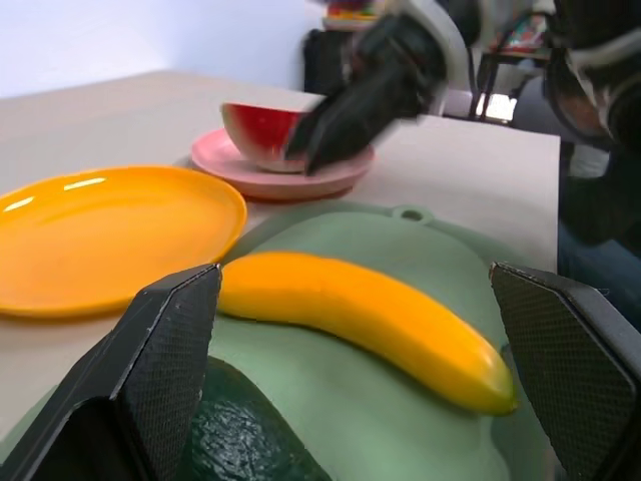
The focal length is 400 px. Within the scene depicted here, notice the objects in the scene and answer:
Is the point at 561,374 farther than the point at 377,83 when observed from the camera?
No

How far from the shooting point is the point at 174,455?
71 mm

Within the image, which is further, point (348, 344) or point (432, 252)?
point (432, 252)

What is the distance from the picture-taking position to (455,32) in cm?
23.1

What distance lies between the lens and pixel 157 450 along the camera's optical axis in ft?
0.213

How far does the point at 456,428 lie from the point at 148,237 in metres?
0.244

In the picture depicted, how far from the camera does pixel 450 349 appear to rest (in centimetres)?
18.1

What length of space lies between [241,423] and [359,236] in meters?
0.204

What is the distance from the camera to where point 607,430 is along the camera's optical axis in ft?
0.199

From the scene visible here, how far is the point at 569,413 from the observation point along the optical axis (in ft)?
0.231

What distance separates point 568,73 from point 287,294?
0.795 ft

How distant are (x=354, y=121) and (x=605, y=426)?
187 millimetres

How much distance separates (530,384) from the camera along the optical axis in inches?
3.32

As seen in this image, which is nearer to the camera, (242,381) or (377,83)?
(242,381)

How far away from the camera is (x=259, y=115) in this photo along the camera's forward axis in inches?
14.69

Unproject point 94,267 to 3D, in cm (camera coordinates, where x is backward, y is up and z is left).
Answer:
(-26.8, -1.7, 15.4)

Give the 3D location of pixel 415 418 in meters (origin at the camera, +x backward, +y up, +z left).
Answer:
(-0.180, -0.081, -0.043)
